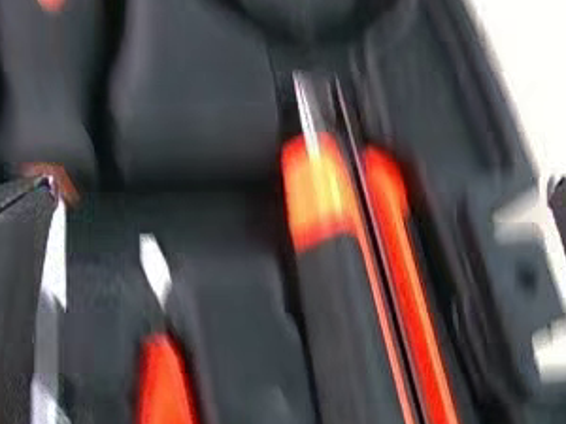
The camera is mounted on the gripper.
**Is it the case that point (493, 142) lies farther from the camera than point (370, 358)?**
Yep.

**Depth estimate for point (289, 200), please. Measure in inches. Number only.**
5.9

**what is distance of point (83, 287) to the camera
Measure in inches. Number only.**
5.2

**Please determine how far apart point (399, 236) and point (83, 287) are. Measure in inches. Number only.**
2.4

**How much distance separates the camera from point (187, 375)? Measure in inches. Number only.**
5.2

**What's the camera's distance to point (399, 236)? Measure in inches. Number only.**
5.9

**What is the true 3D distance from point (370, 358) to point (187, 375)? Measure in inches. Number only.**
1.3

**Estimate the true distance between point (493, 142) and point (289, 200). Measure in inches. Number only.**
1.8

